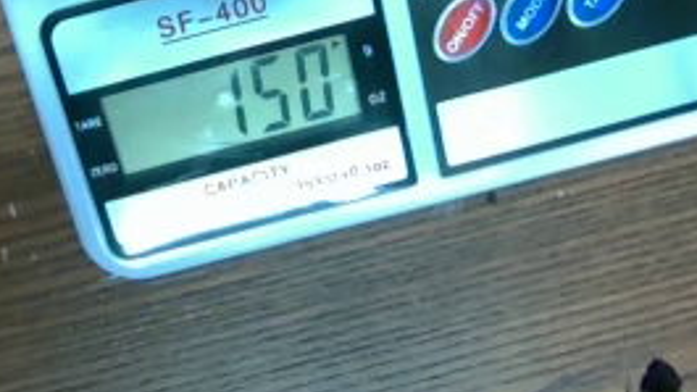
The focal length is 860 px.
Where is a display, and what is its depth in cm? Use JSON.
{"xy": [285, 90], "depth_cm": 17.9}
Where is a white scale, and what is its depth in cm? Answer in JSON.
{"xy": [343, 35], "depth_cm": 17.6}
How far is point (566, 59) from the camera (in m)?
0.181
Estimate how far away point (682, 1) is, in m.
0.178
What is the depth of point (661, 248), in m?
0.208
